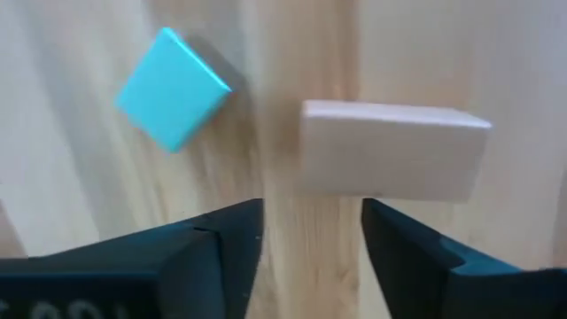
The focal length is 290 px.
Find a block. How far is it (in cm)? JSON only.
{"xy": [174, 92], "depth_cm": 10.3}
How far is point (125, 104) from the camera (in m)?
0.107
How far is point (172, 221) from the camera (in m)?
0.142
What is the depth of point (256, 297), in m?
0.156
